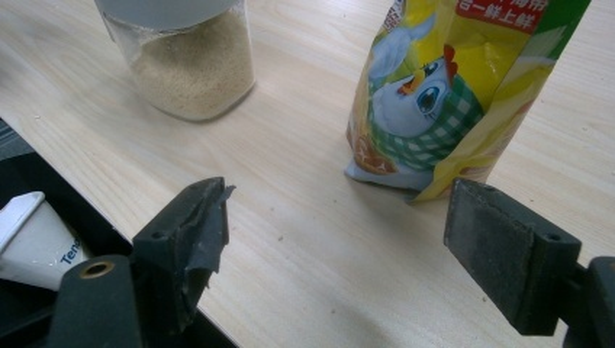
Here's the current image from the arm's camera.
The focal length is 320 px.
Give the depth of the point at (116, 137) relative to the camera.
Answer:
8.5 in.
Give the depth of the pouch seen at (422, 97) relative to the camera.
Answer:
4.1 in.
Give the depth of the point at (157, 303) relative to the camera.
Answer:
2.6 in.
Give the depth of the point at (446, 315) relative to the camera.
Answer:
5.5 in.
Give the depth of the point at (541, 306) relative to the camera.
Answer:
2.6 in.
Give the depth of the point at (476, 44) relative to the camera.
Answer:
3.3 in.
